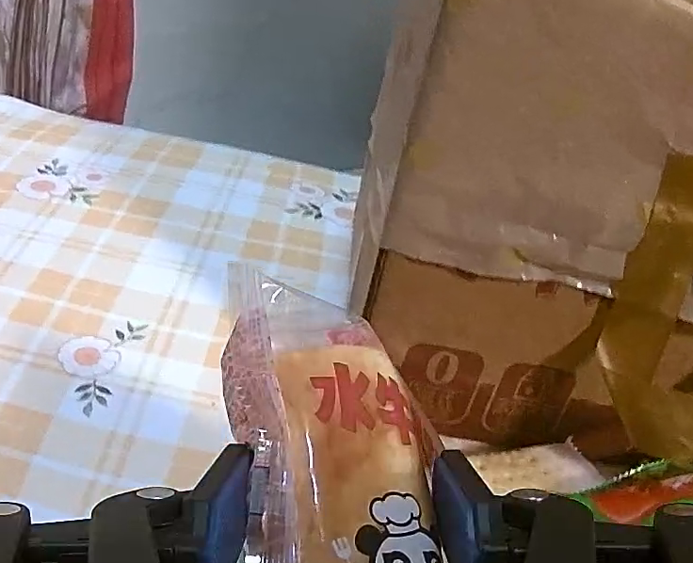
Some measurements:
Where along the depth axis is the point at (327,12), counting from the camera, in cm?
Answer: 137.4 cm
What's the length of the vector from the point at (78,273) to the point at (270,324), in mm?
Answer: 250 mm
